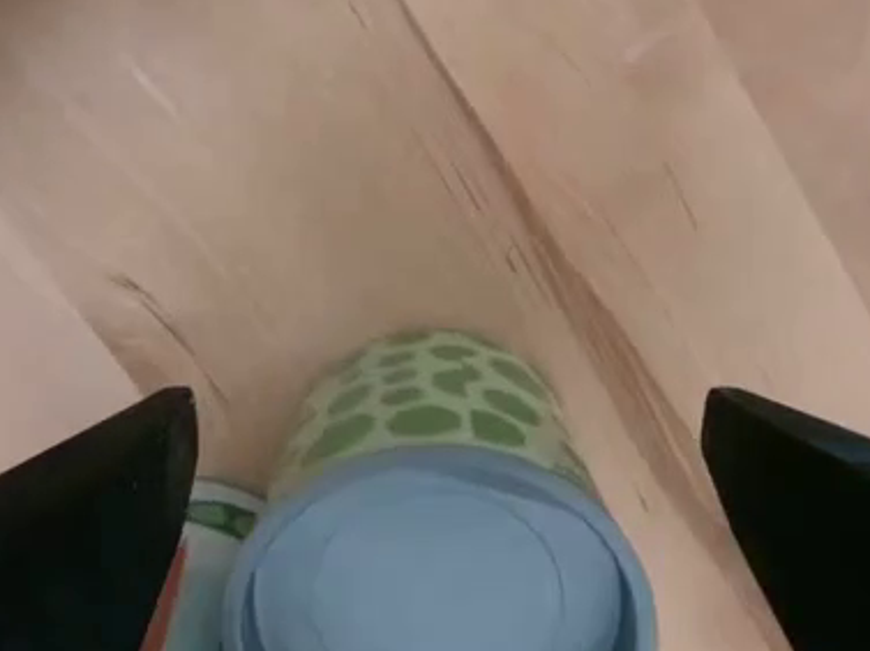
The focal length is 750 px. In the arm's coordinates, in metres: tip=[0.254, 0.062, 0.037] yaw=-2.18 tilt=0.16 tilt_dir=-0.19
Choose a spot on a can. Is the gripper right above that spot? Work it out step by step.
Can: at (432, 545)
Where the gripper would land: (461, 389)
Error right in the image ≈ -0.004 m
Error up in the image ≈ -0.024 m
Image right, in the arm's axes = (cos(yaw), sin(yaw)) = (cos(-2.18), sin(-2.18)) = (-0.572, -0.820)
Image up, in the arm's axes = (-sin(yaw), cos(yaw)) = (0.820, -0.572)
Move = error right × image right + error up × image up = -0.004 × (-0.572, -0.820) + (-0.024) × (0.820, -0.572) = (-0.017, 0.017) m
Goal = tip + move = (0.254, 0.062) + (-0.017, 0.017) = (0.237, 0.079) m
Length of the move = √((-0.017)² + 0.017²) = 0.024 m
Lined up (within 0.02 m)? 0.024 ≥ 0.02, so no
